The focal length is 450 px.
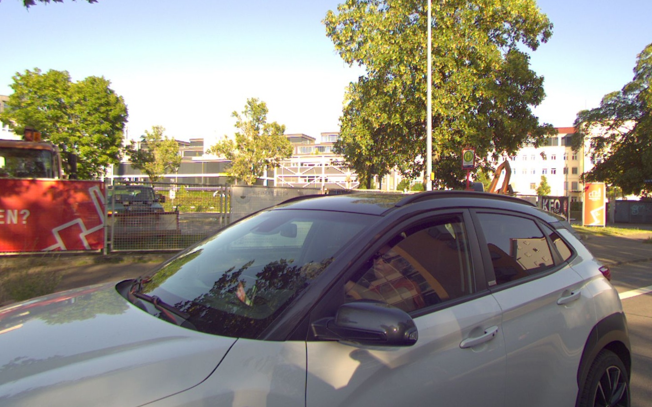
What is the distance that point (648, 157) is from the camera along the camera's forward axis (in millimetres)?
33887

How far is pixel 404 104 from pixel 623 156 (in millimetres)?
29705

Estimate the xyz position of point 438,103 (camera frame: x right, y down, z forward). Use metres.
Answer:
(3.65, -3.13, 14.58)

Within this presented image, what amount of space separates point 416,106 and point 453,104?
1.39 metres

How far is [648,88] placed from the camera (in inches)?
905

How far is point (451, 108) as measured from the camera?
18048 mm

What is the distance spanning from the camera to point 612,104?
40.0m

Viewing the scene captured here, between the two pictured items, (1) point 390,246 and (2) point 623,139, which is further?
(2) point 623,139

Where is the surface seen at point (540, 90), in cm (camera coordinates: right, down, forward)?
(723, -366, 1515)

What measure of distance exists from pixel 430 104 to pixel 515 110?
13.6 ft

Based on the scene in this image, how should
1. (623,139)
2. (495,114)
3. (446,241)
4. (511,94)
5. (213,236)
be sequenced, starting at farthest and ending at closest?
1. (623,139)
2. (511,94)
3. (495,114)
4. (446,241)
5. (213,236)

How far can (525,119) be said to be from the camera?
16.0 meters

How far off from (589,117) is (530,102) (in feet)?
88.8

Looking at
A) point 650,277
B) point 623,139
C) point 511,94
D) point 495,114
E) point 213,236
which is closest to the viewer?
point 213,236

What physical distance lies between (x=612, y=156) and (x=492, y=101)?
29.1 meters

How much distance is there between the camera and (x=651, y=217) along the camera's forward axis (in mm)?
33584

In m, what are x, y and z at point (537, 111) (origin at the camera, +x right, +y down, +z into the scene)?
(7.89, -3.31, 16.81)

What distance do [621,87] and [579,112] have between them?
3.72 metres

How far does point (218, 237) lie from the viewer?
2.52m

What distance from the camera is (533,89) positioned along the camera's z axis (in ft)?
50.1

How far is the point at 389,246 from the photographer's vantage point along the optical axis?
12.2 feet

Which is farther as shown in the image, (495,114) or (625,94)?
(625,94)

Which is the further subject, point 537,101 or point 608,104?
point 608,104
